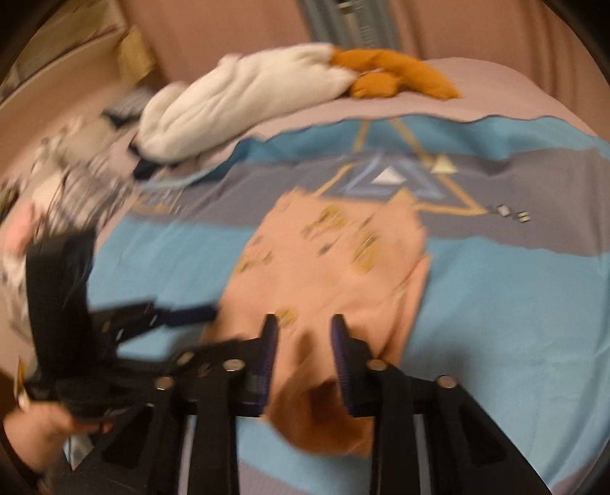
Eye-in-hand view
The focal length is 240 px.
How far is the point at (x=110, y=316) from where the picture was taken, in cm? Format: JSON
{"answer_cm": 14.5}

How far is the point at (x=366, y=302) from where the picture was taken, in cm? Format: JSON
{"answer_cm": 16.4}

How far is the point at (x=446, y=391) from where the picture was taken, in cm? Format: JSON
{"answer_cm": 6.0}

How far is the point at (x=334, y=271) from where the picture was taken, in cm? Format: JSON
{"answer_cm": 19.5}

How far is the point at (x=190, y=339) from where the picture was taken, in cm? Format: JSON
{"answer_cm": 22.7}

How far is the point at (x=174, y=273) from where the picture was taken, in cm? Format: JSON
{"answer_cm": 31.4}

